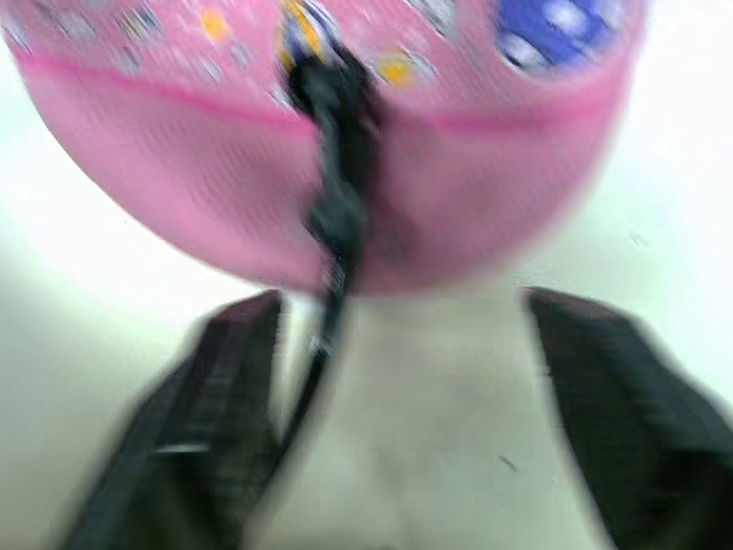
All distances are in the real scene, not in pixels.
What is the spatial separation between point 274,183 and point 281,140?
13 millimetres

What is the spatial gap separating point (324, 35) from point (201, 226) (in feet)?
0.21

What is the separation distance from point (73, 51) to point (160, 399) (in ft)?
0.41

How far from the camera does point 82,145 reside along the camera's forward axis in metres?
0.14

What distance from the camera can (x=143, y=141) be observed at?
5.54 inches

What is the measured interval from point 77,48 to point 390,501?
16.5cm

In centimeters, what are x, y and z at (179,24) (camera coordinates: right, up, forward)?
(-5.5, 7.4, 13.7)

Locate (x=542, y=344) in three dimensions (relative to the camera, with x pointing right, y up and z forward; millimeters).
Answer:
(35, -14, 95)

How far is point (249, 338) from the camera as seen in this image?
0.07m

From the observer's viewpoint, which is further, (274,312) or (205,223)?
(205,223)

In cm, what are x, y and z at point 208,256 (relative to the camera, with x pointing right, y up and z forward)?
(-4.8, 0.6, 14.2)

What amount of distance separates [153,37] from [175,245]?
62 mm

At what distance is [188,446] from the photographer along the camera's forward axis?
0.199ft

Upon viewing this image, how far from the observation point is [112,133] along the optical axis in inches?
5.54

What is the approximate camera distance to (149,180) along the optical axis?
142mm

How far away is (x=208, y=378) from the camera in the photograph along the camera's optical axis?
68mm

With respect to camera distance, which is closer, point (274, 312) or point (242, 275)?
point (274, 312)

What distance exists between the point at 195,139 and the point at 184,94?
0.045ft

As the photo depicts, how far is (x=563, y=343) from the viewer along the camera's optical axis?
86mm

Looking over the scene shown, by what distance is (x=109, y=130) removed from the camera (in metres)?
0.14

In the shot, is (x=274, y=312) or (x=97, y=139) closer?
(x=274, y=312)
